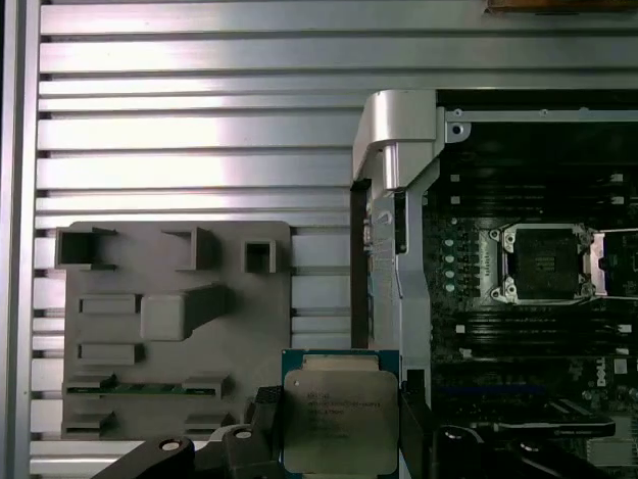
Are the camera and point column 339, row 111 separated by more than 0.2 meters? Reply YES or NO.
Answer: YES
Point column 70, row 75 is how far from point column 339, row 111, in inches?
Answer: 10.9 inches
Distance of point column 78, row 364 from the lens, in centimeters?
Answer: 37.2 centimeters
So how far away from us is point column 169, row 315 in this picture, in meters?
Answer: 0.249 meters
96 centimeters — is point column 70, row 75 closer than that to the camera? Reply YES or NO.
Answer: YES
